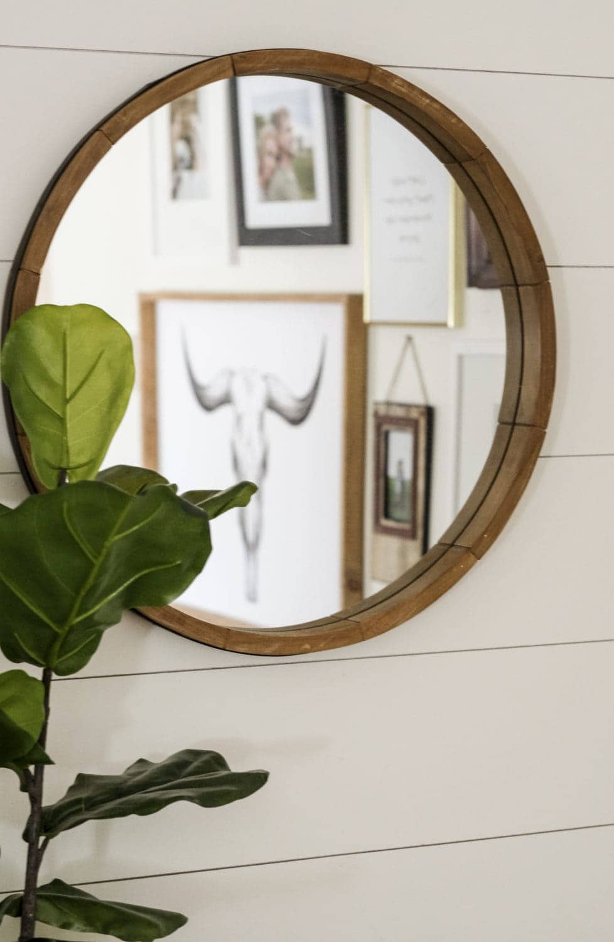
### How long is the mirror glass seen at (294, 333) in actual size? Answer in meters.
about 0.620 m

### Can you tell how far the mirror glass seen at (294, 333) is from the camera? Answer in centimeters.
about 191.6 cm

